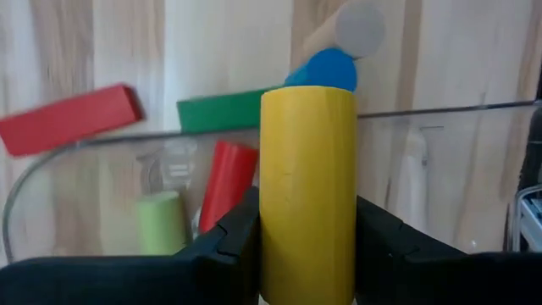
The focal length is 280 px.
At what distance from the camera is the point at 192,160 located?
194mm

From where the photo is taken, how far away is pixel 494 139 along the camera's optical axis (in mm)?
243

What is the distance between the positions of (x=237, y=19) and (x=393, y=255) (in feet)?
0.59

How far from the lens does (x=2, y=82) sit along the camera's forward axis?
167 millimetres

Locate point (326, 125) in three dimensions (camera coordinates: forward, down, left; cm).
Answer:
(7.7, -0.8, -1.5)

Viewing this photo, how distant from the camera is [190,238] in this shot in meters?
0.20

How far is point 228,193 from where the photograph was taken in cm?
16.8

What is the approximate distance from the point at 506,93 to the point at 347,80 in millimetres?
191

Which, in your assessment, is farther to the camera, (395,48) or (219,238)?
(395,48)

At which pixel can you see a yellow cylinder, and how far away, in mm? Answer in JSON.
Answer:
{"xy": [308, 195], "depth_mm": 76}

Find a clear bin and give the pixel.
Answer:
[102, 183]

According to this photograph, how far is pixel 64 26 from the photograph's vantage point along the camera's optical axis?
169 millimetres

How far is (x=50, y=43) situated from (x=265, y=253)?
190 mm

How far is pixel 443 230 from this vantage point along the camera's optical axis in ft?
0.80

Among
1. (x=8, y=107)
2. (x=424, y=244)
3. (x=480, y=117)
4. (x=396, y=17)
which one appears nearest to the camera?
(x=424, y=244)

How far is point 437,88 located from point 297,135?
0.20 m

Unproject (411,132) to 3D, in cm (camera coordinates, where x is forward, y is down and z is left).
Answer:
(22.5, -1.9, -11.4)

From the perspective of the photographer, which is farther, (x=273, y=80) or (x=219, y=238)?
(x=273, y=80)

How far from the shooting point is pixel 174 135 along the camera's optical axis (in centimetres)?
19.0
